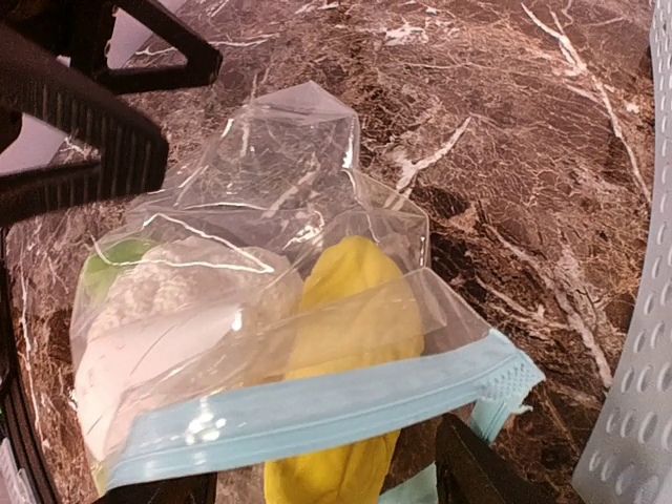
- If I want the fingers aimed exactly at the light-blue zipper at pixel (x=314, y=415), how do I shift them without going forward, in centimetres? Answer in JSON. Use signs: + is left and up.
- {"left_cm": 0.2, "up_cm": 3.5}
